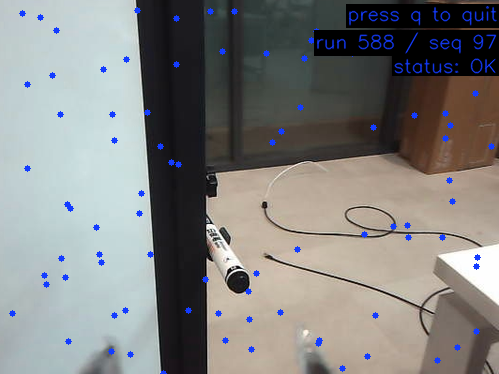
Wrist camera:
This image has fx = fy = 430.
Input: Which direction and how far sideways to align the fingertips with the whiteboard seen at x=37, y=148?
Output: 12.2cm left
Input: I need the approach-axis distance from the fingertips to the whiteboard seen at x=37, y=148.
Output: 16.8cm
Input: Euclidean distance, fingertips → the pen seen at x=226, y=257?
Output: 20.1cm
